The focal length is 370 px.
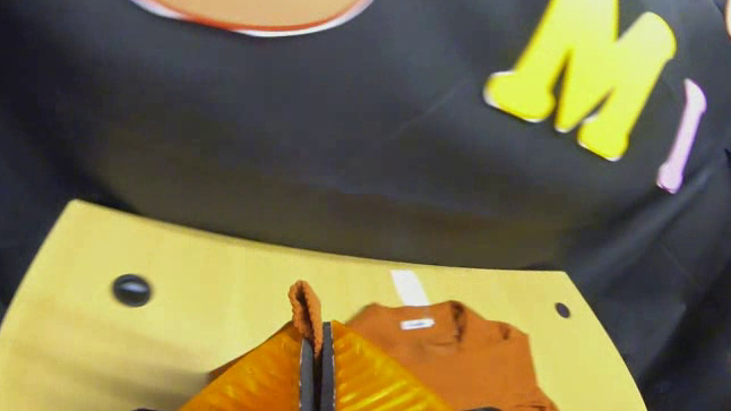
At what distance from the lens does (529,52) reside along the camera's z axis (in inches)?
14.99

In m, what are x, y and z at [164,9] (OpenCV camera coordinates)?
(-0.186, -0.207, 0.254)

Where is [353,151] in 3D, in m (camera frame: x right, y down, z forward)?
(-0.014, -0.073, 0.426)

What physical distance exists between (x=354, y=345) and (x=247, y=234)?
0.44 metres

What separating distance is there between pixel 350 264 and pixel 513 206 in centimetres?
29.2

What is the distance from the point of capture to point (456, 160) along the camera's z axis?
47.1 cm

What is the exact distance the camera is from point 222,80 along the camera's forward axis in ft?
1.07

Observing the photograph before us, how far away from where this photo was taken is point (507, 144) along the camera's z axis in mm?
469

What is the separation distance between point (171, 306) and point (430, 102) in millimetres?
422

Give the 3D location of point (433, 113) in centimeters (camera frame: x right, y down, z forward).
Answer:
(8.3, -12.1, 41.2)

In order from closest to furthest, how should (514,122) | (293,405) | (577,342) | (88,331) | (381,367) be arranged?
(293,405) < (381,367) < (88,331) < (514,122) < (577,342)

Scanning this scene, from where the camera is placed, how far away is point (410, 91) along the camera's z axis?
0.39 metres

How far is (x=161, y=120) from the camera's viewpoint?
1.116 ft

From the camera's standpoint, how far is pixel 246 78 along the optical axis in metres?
0.33

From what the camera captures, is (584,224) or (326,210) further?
(584,224)

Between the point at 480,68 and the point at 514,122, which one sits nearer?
the point at 480,68

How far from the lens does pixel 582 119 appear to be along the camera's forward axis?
0.47m

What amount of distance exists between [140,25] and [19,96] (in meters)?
0.20

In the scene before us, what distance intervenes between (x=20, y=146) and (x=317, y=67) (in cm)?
42.3

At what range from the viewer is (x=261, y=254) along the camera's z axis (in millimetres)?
534

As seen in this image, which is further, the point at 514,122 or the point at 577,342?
the point at 577,342

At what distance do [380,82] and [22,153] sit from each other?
49.5cm

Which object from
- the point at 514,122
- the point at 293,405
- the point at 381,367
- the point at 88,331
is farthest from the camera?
the point at 514,122
